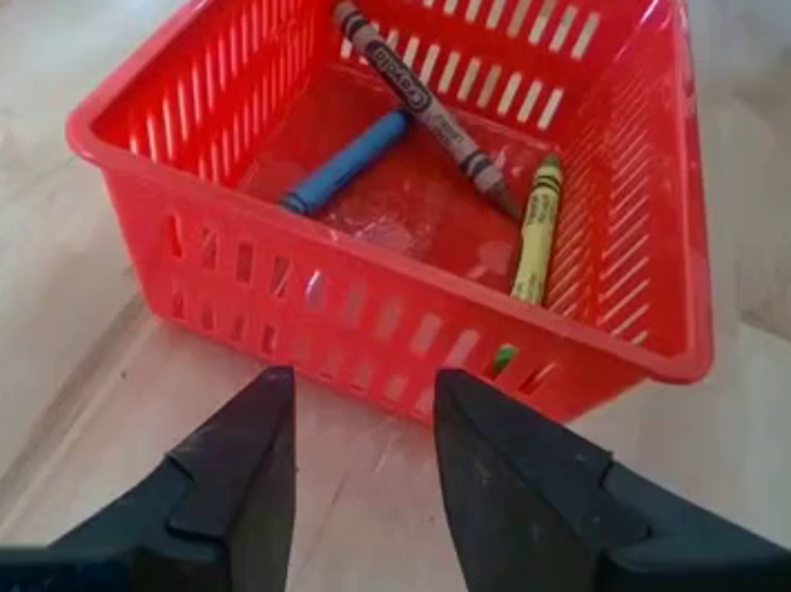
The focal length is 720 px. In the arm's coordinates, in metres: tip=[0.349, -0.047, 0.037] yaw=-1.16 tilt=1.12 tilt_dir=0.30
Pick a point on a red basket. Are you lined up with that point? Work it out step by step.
Red basket: at (357, 297)
Where the gripper would land, going straight down: (303, 528)
Gap right in the picture ≈ 0.000 m
Gap up in the picture ≈ 0.022 m
Picture right, in the arm's axes = (cos(yaw), sin(yaw)) = (cos(-1.16), sin(-1.16)) = (0.399, -0.917)
Picture up, in the arm's axes = (-sin(yaw), cos(yaw)) = (0.917, 0.399)
Move = gap right · picture right + gap up · picture up = 0.000 · (0.399, -0.917) + 0.022 · (0.917, 0.399) = (0.020, 0.009) m
New position = tip + move = (0.349, -0.047) + (0.020, 0.009) = (0.369, -0.038) m
Length of the move = √(0.020² + 0.009²) = 0.022 m
Lined up (within 0.02 m)? 0.022 ≥ 0.02, so no
